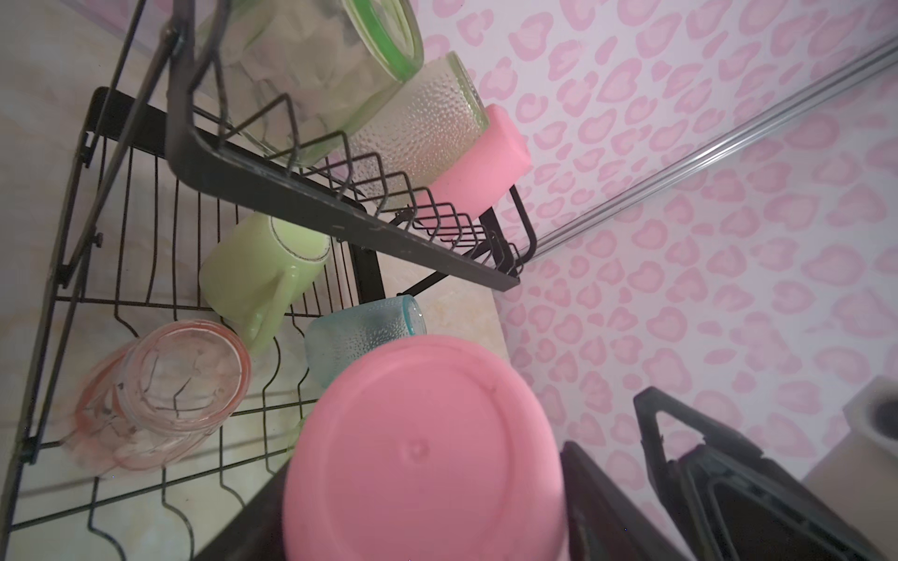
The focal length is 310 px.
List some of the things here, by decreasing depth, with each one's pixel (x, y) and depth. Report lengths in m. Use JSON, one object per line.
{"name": "clear textured glass", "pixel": [332, 342], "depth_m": 0.324}
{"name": "light green mug", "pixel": [251, 278], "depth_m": 0.259}
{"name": "clear textured glass", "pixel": [438, 115], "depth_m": 0.207}
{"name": "clear textured glass", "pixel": [155, 399], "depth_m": 0.169}
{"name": "clear textured glass", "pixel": [338, 62], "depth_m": 0.144}

